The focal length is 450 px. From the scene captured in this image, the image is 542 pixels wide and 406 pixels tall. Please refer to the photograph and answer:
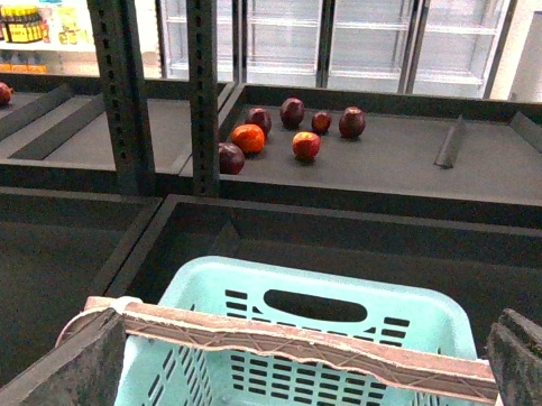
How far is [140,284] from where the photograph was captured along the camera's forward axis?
2.212 feet

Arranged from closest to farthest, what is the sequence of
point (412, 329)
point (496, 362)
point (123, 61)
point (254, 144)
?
point (496, 362) → point (412, 329) → point (123, 61) → point (254, 144)

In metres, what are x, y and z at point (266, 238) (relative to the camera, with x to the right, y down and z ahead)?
(-0.009, 0.067, 0.846)

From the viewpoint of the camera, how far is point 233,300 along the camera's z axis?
0.474 meters

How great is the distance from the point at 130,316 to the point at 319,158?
0.972 m

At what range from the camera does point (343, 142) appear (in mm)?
1353

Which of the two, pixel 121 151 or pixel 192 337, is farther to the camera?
pixel 121 151

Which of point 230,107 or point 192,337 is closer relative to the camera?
point 192,337

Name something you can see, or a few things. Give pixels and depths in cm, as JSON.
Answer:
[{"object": "basket", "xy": [199, 283], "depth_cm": 45.0}]

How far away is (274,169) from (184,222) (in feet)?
1.229

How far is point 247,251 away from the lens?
32.34 inches

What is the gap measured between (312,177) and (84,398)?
106.2 cm

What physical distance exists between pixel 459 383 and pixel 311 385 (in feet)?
0.938

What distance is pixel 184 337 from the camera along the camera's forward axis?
0.994 ft

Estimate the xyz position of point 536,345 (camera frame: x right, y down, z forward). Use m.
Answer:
(0.051, 0.028, 0.085)

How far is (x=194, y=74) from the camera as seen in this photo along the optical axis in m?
0.742

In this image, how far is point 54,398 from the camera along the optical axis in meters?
0.069

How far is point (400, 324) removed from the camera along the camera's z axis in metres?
0.454
